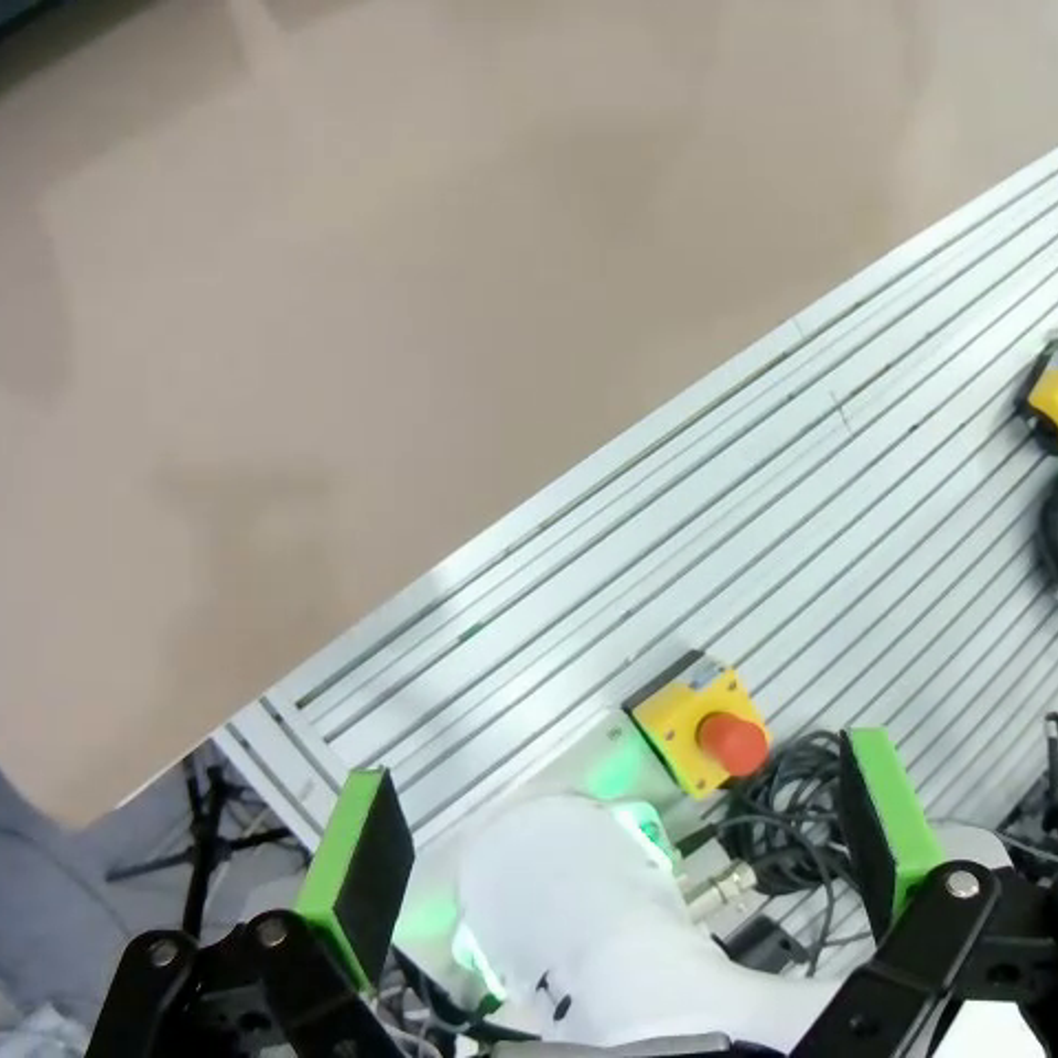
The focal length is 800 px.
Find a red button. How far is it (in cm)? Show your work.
Position in the image: (730, 739)
Edges: (708, 717), (761, 764)
Span in pixels = √((761 − 708)² + (764 − 717)²) = 71 px
Real span ≈ 4.9 cm
Distance from the camera = focal length × real span / span in pixels = 800 × 4.9 / 71 = 55.2 cm
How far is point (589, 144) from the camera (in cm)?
39.6
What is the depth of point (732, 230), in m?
0.434
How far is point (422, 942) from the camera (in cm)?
53.3
